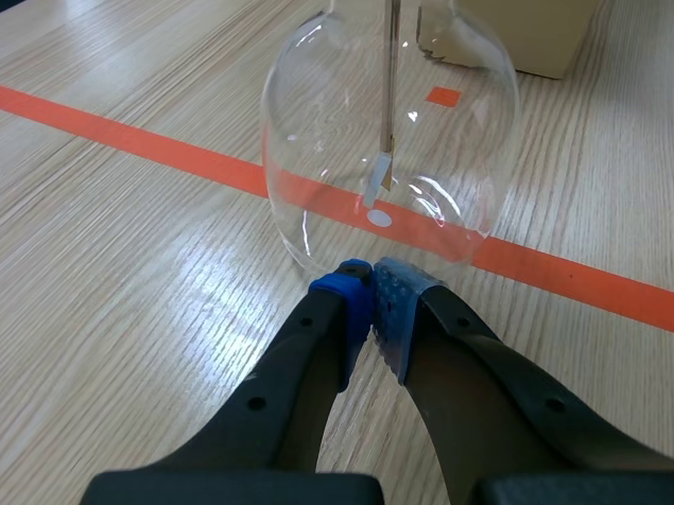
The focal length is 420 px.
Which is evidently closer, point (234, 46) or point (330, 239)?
point (330, 239)

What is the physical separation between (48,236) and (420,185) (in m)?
0.188

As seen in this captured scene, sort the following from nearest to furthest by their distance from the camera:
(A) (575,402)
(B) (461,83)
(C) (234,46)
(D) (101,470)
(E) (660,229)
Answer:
(A) (575,402)
(D) (101,470)
(E) (660,229)
(B) (461,83)
(C) (234,46)

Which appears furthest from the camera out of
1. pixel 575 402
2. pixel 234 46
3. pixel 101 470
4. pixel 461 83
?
pixel 234 46

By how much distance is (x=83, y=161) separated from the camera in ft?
0.779

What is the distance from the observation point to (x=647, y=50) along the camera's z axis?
0.930 feet

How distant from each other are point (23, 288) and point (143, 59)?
0.640ft

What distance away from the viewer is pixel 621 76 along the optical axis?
0.267 metres

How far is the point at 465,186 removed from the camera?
0.698 feet

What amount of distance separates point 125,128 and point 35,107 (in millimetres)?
74

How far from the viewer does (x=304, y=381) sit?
0.087 m

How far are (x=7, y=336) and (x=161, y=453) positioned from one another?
0.089m

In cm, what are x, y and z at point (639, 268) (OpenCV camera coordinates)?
(13.2, 0.7, 17.8)

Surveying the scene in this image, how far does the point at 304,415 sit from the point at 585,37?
0.339 m

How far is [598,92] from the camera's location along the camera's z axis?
0.258 meters

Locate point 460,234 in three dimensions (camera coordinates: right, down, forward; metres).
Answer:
(0.057, -0.008, 0.193)

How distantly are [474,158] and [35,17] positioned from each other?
1.260 ft

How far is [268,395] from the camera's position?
0.268 ft

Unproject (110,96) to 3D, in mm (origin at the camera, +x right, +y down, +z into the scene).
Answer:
(-150, -104, 277)

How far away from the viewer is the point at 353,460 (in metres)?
0.138

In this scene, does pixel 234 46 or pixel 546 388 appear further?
pixel 234 46

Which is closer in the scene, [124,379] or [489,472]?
[489,472]

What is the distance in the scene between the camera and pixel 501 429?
0.274ft
